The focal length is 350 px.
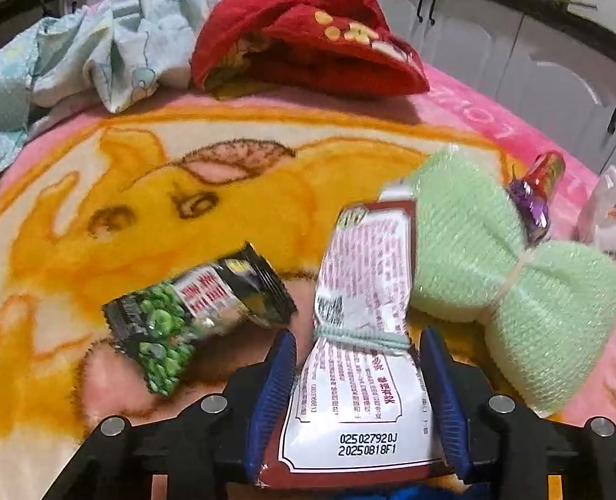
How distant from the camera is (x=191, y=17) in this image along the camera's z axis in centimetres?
29.5

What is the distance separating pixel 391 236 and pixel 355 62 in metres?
0.234

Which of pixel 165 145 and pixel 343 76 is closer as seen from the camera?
pixel 165 145

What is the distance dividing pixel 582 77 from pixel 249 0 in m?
0.784

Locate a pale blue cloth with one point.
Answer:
[48, 82]

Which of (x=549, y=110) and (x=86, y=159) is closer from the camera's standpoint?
(x=86, y=159)

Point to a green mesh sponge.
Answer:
(491,281)

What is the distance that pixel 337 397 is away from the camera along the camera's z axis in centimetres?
8.6

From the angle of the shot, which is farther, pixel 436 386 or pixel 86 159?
pixel 86 159

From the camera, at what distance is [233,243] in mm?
186

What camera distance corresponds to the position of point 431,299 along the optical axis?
144 millimetres

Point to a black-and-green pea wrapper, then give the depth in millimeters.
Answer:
(195,315), 137 millimeters

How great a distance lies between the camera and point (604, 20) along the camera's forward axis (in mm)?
713

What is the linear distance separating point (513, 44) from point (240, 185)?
0.940 meters

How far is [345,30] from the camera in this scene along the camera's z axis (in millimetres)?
259

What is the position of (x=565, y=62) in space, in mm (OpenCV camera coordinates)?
(610, -475, 593)

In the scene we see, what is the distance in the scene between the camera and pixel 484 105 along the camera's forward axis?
0.373 metres

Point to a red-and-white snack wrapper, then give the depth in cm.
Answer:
[360, 349], 10.1 cm

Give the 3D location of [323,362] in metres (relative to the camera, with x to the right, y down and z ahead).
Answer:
(0.004, 0.033, 0.098)

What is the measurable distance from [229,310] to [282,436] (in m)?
0.073

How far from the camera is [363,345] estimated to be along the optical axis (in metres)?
0.100

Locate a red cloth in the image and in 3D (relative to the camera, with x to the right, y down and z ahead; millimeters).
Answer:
[309, 42], at (-4, -180, 267)
